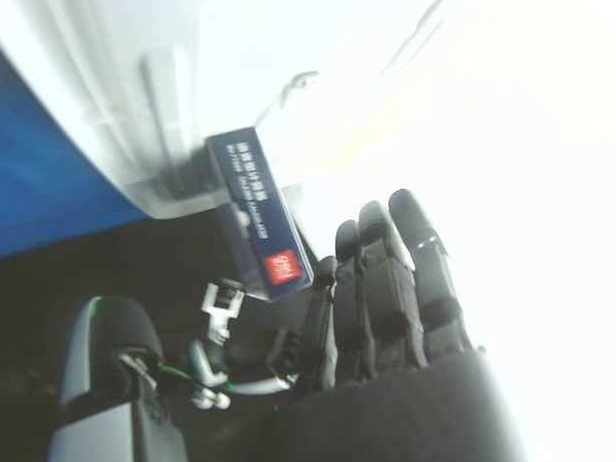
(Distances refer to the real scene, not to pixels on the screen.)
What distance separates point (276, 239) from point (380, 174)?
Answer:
20.3 cm
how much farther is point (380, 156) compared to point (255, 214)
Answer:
14.1 cm
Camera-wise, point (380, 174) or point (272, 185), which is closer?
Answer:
point (272, 185)
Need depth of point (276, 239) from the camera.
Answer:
24.7 cm
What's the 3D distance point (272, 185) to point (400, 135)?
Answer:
18.6 cm
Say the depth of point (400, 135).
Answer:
35.6 cm
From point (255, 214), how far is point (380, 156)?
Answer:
20.9 cm
